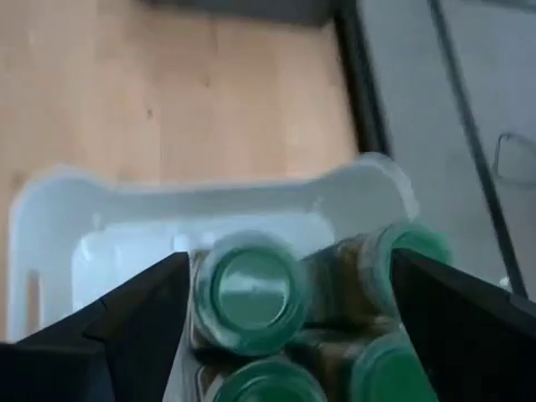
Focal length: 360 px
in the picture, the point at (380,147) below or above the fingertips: above
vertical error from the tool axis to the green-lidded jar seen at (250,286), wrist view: 22 millimeters down
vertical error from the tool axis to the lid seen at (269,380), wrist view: 49 millimeters down
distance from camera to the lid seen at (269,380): 128 millimeters
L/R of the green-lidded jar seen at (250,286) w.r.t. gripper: left
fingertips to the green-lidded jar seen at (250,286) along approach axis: 21 millimeters
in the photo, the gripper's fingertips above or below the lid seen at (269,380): above
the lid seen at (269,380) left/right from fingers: 4 millimeters left
